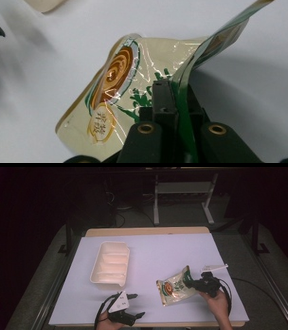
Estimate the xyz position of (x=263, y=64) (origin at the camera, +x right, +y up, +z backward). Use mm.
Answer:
(93, 14, -157)

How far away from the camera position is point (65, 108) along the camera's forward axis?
8.07 inches

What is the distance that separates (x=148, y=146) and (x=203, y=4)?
7.45 inches

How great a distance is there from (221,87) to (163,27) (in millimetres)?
93

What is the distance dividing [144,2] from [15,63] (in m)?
0.19

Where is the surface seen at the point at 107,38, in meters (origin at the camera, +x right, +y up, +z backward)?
(-0.042, 0.049, -0.237)

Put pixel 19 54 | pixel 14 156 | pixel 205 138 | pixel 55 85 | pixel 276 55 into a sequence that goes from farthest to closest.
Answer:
pixel 19 54, pixel 55 85, pixel 14 156, pixel 276 55, pixel 205 138

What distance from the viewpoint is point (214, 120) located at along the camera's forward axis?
14.9cm

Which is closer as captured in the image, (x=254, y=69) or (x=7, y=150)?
(x=254, y=69)

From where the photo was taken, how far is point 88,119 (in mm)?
173

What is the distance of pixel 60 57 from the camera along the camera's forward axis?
0.25 metres

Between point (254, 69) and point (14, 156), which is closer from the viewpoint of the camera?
point (254, 69)

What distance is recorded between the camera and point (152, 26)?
221 millimetres

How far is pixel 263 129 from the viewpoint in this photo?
0.442 feet

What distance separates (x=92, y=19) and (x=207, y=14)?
14.6cm

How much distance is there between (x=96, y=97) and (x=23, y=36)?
0.20m

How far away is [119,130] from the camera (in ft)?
0.50

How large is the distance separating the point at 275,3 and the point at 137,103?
6.01 inches

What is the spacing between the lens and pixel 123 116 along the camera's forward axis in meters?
0.16

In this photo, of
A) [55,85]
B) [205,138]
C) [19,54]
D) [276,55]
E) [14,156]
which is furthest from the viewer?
[19,54]

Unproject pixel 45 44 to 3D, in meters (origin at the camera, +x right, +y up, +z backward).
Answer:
(-0.129, 0.048, -0.272)

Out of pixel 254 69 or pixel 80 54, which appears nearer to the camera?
pixel 254 69

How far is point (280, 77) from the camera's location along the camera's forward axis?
14.8cm
